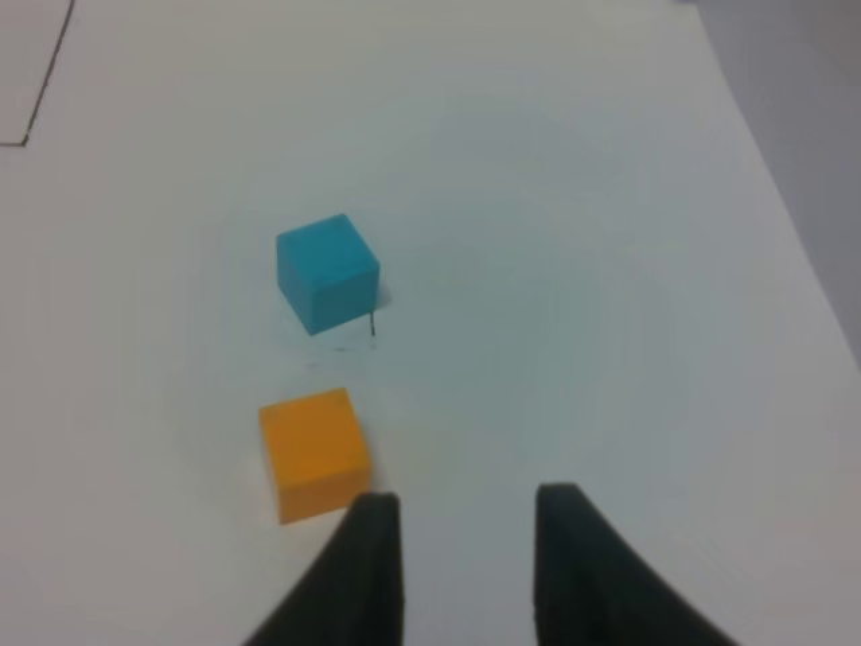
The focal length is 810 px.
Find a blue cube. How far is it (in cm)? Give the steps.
Position in the image: (327, 271)
Edge pixels: (311, 223), (345, 322)
Size in pixels = √((345 - 311)² + (322 - 223)²) = 105 px
True size ≈ 5.6 cm
Depth = focal length · true size / size in pixels = 810 · 5.6 / 105 = 43.2 cm
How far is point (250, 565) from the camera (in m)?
0.355
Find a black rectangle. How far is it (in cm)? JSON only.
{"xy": [41, 96], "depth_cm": 53.1}
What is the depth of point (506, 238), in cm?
49.7
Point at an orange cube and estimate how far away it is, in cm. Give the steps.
Position in the image: (312, 451)
Edge pixels: (303, 398), (330, 510)
Size in pixels = √((330 - 303)² + (510 - 398)²) = 115 px
True size ≈ 5.2 cm
Depth = focal length · true size / size in pixels = 810 · 5.2 / 115 = 36.6 cm
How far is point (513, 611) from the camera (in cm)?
35.5
